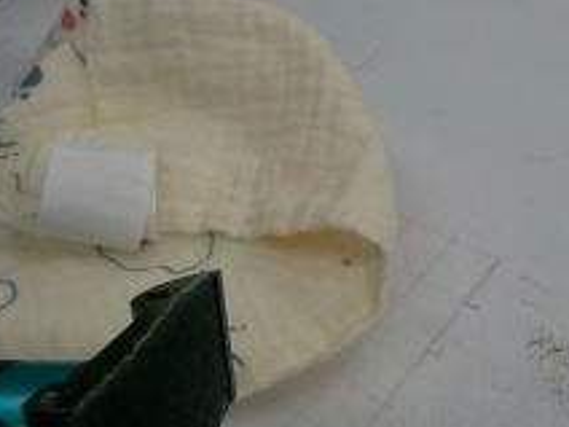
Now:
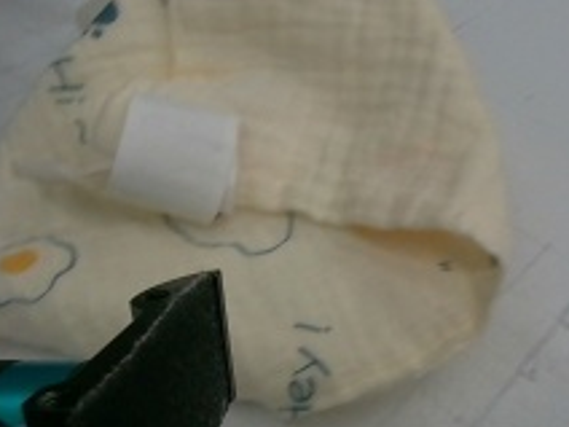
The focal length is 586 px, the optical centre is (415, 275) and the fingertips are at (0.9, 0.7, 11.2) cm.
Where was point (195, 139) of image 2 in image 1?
[115, 175]
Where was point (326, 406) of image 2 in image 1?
[246, 394]
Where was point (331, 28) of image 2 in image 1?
[232, 68]
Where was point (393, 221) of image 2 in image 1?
[292, 227]
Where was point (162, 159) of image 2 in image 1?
[86, 196]
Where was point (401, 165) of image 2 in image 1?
[301, 179]
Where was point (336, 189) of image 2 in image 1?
[248, 207]
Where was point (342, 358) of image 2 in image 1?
[256, 351]
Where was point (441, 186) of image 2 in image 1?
[332, 192]
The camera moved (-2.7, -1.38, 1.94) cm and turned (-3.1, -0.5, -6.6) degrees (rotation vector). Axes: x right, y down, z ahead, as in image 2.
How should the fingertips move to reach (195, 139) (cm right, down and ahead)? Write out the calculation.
Match in image 1: (115, 175)
Lens distortion: small
With the camera's turn undone = (115, 175) rotated by (3.1, 0.5, 6.6) degrees = (133, 109)
Disparity in x = 133 - 195 = -62 px
Pixels from centre = 133 - 415 = -282 px
Depth = (focal length * move right - pixels from centre * move ahead) / disparity = (586 * (-2.7) - (-282) * 1.94) / (-62) = (-1582.2 - (-547.08)) / (-62) = -1035.12 / (-62) = 16.7 cm
Right of the camera = (x - centre x) * depth / focal length = (195 - 415) * 16.7 / 586 = -6.3 cm
Down from the camera = (y - centre y) * depth / focal length = (139 - 275) * 16.7 / 586 = -3.9 cm
From the fingertips = (right, down, depth) - fingertips = (-6.3, -3.9, 16.7) - (0.9, 0.7, 11.2) = (-7.2, -4.6, 5.5) cm
Between the fingers? no
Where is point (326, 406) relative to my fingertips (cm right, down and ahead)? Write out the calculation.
Match in image 1: (246, 394)
Lens distortion: small
With the camera's turn undone = (246, 394) rotated by (3.1, 0.5, 6.6) degrees = (242, 342)
Disparity in x = 242 - 326 = -84 px
Pixels from centre = 242 - 415 = -173 px
Depth = (focal length * move right - pixels from centre * move ahead) / disparity = (586 * (-2.7) - (-173) * 1.94) / (-84) = (-1582.2 - (-335.62)) / (-84) = -1246.58 / (-84) = 14.8 cm
Right of the camera = (x - centre x) * depth / focal length = (326 - 415) * 14.8 / 586 = -2.2 cm
Down from the camera = (y - centre y) * depth / focal length = (406 - 275) * 14.8 / 586 = 3.3 cm
From the fingertips = (right, down, depth) - fingertips = (-2.2, 3.3, 14.8) - (0.9, 0.7, 11.2) = (-3.1, 2.6, 3.6) cm
Between the fingers? no
